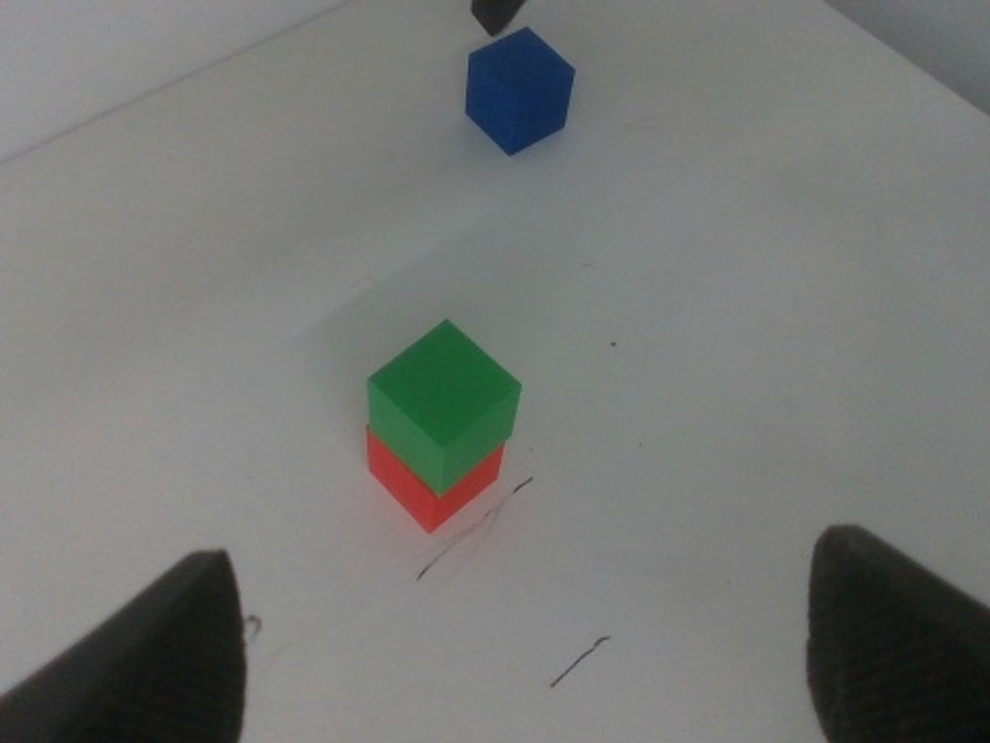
The approach depth from the fingertips to the green cube at column 442, row 399 is about 28.1cm.
The sideways correction needed to align the end effector with the green cube at column 442, row 399 is 3.0cm to the left.
